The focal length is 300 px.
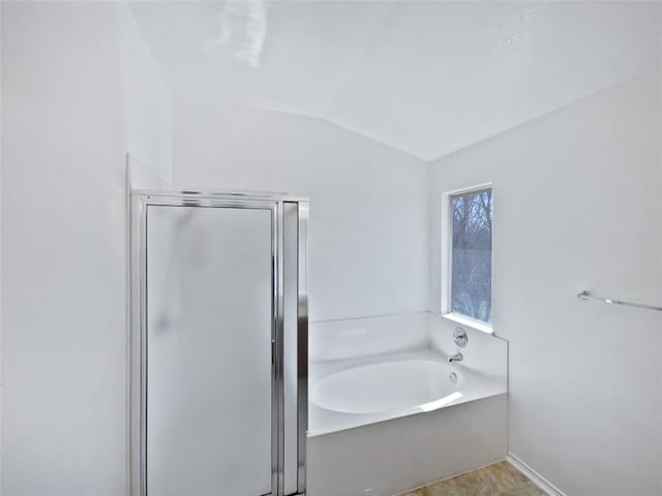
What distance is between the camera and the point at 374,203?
272cm

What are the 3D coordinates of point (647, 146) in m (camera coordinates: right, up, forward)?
(1.43, 0.46, 1.35)

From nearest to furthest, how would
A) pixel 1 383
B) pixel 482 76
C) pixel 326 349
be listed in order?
pixel 1 383 < pixel 482 76 < pixel 326 349

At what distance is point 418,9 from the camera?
4.30 feet

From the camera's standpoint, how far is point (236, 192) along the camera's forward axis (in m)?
1.42

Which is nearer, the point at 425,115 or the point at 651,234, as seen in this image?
the point at 651,234

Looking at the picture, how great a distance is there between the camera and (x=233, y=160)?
7.57 feet

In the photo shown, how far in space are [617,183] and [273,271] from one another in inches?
68.9

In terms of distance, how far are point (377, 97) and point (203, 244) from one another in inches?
59.3

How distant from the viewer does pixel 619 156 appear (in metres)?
1.46

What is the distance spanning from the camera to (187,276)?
4.53 ft

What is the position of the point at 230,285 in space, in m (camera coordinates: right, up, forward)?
(-0.49, -0.18, 1.44)

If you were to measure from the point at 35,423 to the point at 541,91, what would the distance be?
99.1 inches

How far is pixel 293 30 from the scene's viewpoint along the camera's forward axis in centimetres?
146

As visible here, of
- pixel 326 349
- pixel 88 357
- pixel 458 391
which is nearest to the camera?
pixel 88 357

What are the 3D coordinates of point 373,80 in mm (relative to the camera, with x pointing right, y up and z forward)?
(266, 1041, 1846)

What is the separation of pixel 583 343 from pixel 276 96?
245cm

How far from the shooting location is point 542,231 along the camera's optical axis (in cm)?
182

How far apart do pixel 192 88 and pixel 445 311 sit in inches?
108

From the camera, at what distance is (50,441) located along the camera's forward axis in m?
0.87

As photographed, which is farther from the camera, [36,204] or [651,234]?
[651,234]

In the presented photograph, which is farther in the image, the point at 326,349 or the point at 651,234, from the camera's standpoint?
the point at 326,349

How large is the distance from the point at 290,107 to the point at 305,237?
1.35 metres
